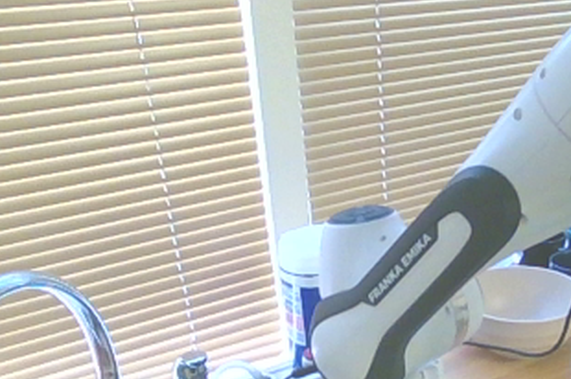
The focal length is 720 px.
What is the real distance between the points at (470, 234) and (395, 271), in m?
0.075
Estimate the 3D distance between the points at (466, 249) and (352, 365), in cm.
15.2
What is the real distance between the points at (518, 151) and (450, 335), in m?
0.212
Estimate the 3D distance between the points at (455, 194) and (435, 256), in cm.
5.0
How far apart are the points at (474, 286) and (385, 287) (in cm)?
14.4
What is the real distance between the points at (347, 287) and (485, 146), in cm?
24.0
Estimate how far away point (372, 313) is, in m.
0.592
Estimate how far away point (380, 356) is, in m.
0.598
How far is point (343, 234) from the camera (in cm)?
70.7
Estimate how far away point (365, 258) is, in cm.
70.7
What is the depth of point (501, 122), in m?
0.531
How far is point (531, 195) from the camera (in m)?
0.509
